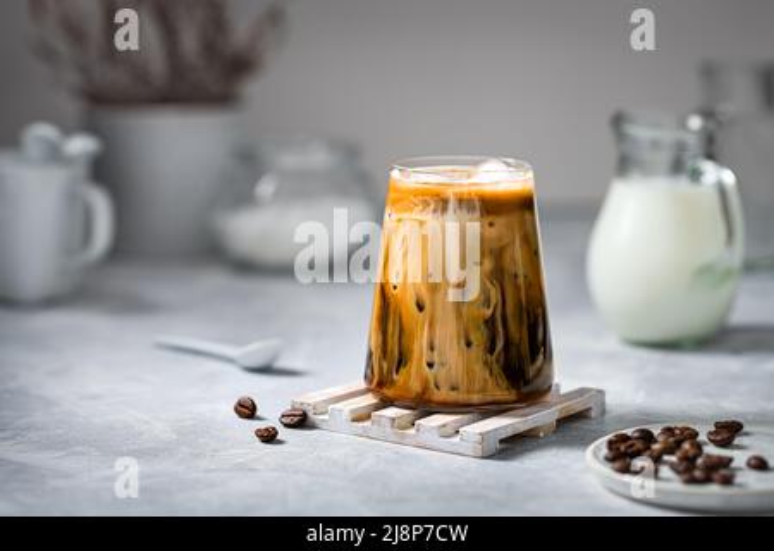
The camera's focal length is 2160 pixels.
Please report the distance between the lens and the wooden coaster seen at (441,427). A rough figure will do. 99 centimeters
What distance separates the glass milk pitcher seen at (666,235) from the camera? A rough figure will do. 118 centimeters
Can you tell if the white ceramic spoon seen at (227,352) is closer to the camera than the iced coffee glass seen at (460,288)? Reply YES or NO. NO
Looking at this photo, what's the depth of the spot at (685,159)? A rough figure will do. 119 centimeters
